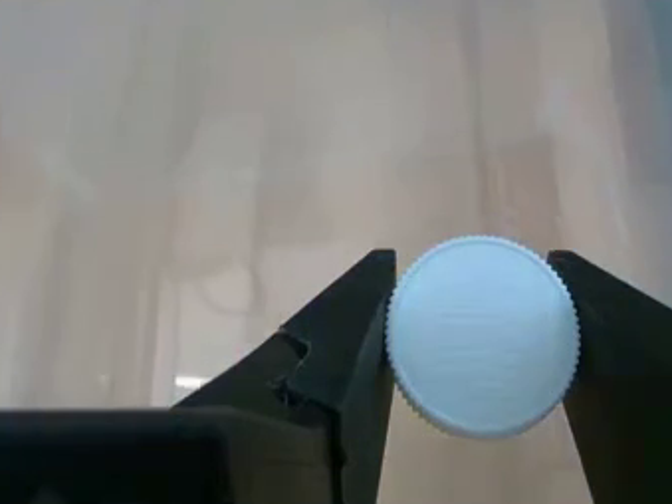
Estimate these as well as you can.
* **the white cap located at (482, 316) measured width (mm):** 25
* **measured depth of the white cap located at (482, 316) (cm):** 8.3
